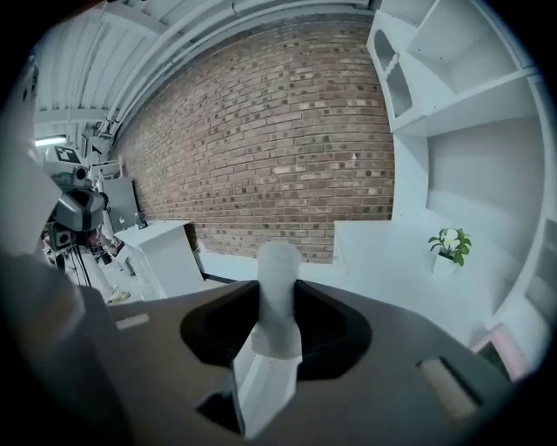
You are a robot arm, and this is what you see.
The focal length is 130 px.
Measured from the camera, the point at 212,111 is 0.847 metres away.
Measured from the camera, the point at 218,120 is 0.862 metres away.
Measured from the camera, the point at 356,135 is 0.675 metres away.
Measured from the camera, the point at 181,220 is 1.298 metres away.
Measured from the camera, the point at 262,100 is 0.742 metres away.
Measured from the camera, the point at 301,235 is 0.989 metres away.
